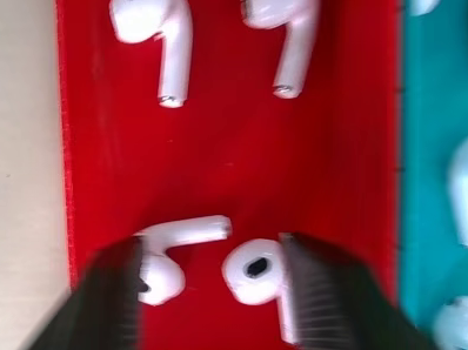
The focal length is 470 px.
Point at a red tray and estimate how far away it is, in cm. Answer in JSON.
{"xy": [166, 155], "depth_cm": 13.2}
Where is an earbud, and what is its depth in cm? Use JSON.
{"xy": [149, 5], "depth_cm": 11.7}
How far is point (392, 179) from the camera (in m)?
0.101
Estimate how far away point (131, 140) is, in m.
0.129
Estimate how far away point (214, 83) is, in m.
0.132
